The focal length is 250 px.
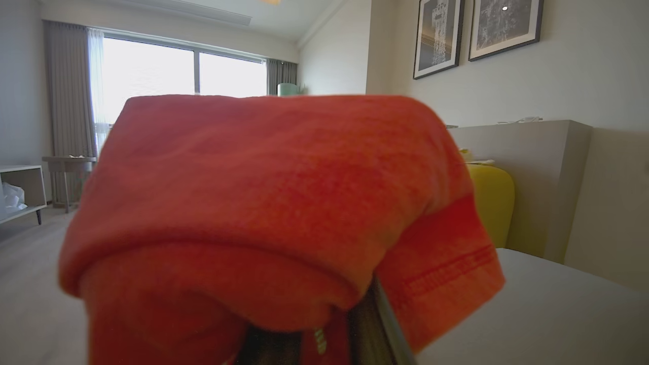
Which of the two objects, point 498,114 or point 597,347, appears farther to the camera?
point 498,114

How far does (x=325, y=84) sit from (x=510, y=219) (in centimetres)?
229.1

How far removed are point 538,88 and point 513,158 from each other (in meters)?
0.550

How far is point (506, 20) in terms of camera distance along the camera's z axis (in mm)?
1386

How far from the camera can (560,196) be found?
871 mm

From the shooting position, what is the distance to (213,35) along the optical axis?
294.9cm

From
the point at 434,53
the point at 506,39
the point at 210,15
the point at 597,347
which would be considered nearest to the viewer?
the point at 597,347

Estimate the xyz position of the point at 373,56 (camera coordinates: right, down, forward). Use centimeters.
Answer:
(42.7, -107.1, 212.3)

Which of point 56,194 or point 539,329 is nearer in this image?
point 539,329

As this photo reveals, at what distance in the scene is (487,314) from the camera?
1.536 ft

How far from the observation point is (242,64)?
338.1cm

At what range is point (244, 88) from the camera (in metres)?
3.443

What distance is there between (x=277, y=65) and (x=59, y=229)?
288.9 centimetres

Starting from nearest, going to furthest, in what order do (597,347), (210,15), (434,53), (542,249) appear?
(597,347), (542,249), (434,53), (210,15)

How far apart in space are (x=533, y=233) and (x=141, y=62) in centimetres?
385.2

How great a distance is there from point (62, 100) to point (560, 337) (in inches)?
152.17

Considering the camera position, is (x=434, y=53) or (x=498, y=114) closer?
(x=498, y=114)

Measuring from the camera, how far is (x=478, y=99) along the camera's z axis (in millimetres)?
1515

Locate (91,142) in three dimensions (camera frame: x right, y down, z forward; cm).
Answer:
(-248.3, -42.7, 259.8)

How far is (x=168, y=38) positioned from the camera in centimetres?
276.2

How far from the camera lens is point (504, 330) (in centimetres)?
42.7

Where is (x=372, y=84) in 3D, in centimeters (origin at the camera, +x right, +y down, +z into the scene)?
(41.7, -83.9, 214.6)

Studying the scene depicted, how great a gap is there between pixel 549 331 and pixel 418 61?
77.42 inches
